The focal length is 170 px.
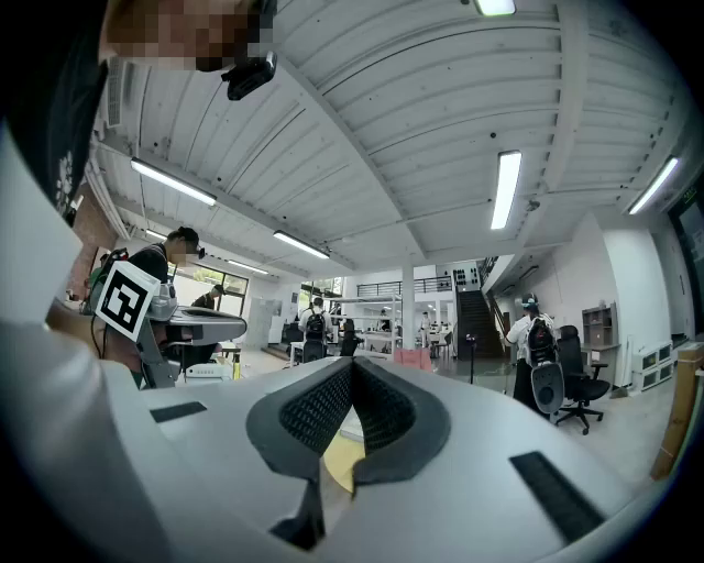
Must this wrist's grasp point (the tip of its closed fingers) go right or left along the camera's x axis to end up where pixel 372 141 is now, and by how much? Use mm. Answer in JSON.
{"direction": "right", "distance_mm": 196}

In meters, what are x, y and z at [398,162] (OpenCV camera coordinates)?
(0.498, -1.249, 1.571)

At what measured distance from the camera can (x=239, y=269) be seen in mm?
5626

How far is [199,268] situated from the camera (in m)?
4.522

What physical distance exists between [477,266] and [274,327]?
8.633 meters

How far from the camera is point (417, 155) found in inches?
57.07

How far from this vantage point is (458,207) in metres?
2.024

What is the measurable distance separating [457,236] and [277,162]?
10.544ft

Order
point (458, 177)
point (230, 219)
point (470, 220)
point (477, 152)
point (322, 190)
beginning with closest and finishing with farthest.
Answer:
point (477, 152) → point (458, 177) → point (322, 190) → point (470, 220) → point (230, 219)

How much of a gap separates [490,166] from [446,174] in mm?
529

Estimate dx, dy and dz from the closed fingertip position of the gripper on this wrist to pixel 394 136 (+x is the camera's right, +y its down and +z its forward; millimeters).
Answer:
(401, -1390, 1182)

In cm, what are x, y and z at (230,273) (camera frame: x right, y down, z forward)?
(-458.6, -11.9, 538.8)

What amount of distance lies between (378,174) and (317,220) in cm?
146.4

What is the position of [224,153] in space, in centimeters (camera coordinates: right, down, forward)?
(-149.8, -144.1, 138.1)

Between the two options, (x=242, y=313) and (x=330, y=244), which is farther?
(x=242, y=313)

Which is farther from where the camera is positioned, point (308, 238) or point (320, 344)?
point (308, 238)

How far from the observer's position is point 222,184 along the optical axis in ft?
6.069

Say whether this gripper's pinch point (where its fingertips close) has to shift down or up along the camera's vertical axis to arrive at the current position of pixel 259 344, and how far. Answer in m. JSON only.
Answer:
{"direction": "down", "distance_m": 2.459}

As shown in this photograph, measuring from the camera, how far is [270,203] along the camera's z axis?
2.359m

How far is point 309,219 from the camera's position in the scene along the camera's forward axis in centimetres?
278.1

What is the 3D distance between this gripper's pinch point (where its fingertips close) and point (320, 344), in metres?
2.604

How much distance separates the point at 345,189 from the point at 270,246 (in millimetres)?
2722

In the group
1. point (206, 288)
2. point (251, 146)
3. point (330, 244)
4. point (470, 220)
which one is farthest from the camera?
point (206, 288)

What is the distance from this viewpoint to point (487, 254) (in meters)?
2.837

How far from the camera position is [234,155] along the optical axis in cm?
143.9

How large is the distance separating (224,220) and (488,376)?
5.917 metres

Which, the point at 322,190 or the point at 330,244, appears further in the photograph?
the point at 330,244
